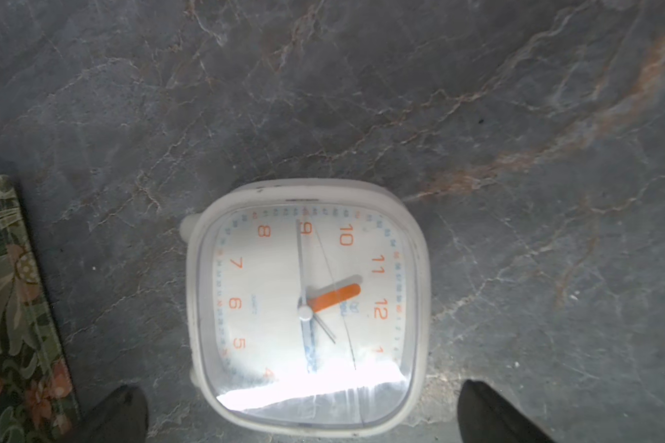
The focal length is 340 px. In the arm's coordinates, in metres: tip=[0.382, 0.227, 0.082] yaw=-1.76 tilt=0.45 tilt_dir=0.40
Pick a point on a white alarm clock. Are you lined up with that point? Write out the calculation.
White alarm clock: pixel (307, 263)
Going straight down, the gripper lands at: (330, 335)
Error right in the image ~ -0.009 m
Error up in the image ~ 0.027 m
Image right, in the arm's axes = (cos(yaw), sin(yaw)) = (cos(-1.76), sin(-1.76)) = (-0.188, -0.982)
Image up, in the arm's axes = (-sin(yaw), cos(yaw)) = (0.982, -0.188)
Move = error right * image right + error up * image up = -0.009 * (-0.188, -0.982) + 0.027 * (0.982, -0.188) = (0.028, 0.004) m
New position = tip + move = (0.382, 0.227) + (0.028, 0.004) = (0.410, 0.231) m
Length of the move = sqrt(0.028**2 + 0.004**2) = 0.028 m
Lined up (within 0.02 m)? 0.028 >= 0.02, so no
